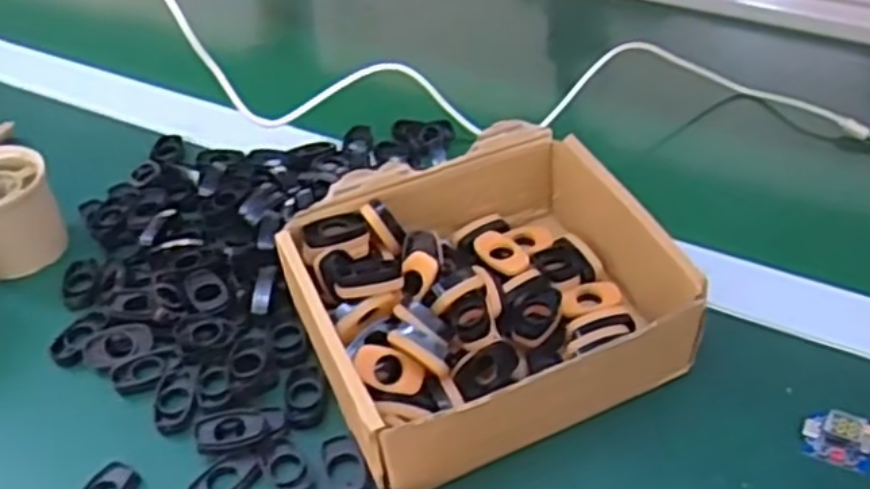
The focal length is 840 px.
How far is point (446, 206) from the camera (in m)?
0.39
